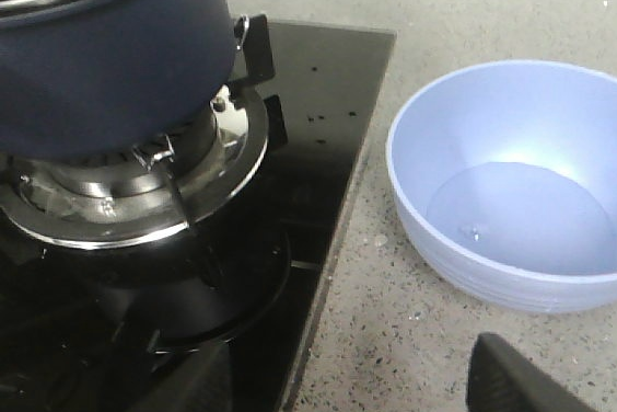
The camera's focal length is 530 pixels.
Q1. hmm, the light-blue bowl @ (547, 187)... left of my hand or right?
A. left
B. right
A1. B.

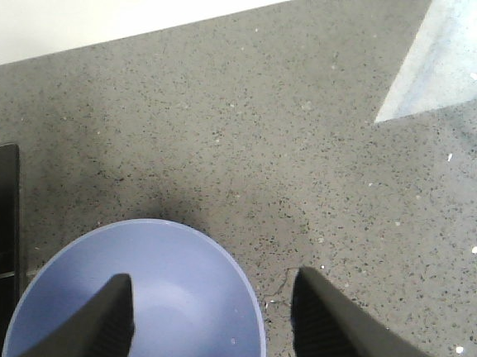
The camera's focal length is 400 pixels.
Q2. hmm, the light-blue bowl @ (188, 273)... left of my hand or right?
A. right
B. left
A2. B.

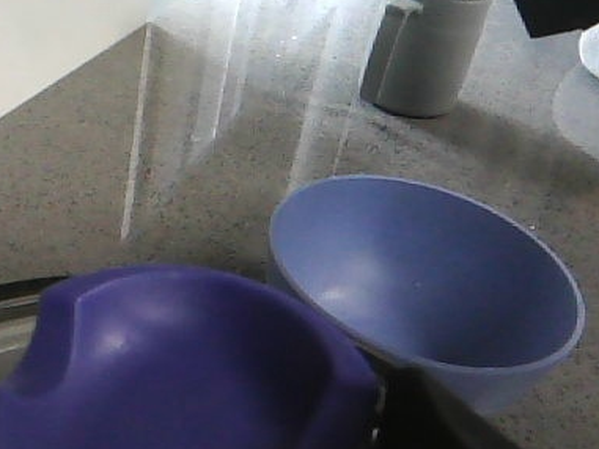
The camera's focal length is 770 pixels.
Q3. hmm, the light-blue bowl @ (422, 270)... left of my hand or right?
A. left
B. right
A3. B.

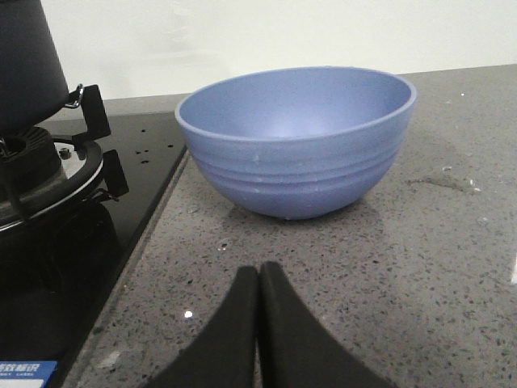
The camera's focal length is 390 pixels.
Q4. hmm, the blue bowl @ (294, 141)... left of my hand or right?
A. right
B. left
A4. A.

